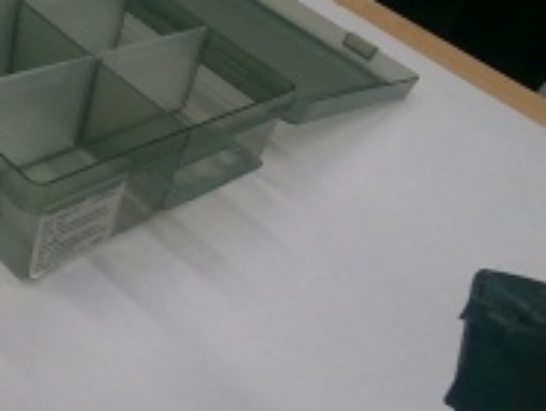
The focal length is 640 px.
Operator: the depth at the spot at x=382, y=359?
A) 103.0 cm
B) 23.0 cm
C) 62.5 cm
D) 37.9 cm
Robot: B
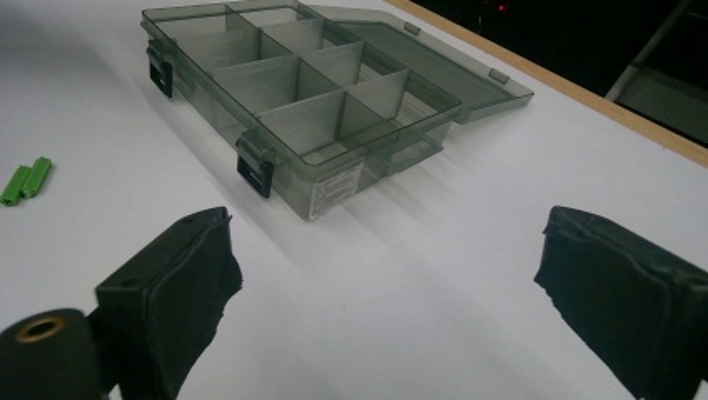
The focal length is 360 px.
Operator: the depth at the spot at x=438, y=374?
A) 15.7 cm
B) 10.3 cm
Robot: A
